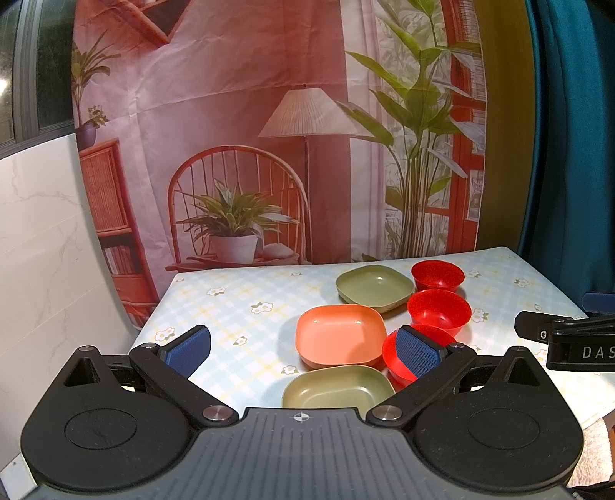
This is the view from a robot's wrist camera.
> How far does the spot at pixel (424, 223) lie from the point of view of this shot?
approximately 75.0 centimeters
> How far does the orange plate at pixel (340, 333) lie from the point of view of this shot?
approximately 49.0 centimeters
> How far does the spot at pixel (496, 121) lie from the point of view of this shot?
approximately 60.7 centimeters
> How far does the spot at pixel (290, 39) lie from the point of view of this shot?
approximately 55.2 centimeters
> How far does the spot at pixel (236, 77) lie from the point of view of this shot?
approximately 60.1 centimeters
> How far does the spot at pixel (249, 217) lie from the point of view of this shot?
approximately 77.6 centimeters
